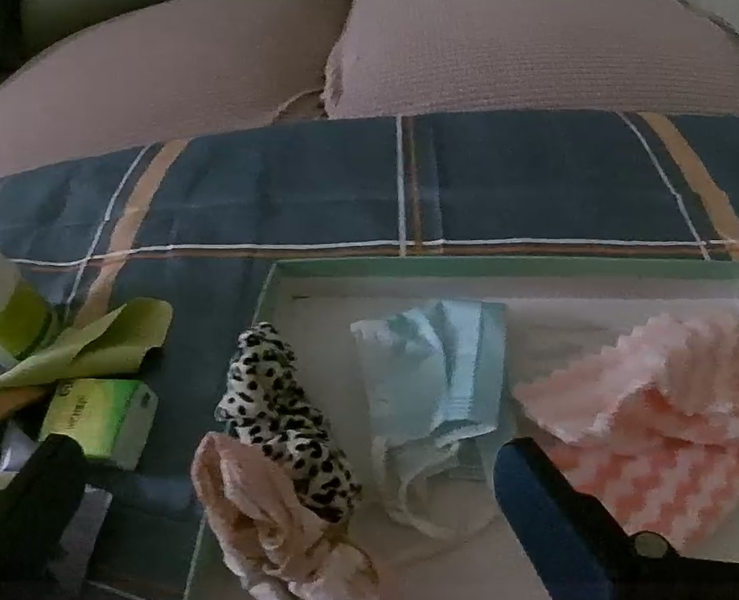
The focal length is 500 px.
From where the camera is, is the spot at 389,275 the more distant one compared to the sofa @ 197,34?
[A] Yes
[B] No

B

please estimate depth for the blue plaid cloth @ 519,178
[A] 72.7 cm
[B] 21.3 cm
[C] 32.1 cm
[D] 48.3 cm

C

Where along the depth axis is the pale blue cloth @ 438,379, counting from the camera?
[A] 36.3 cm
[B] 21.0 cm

B

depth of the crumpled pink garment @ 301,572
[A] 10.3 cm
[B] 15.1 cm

B

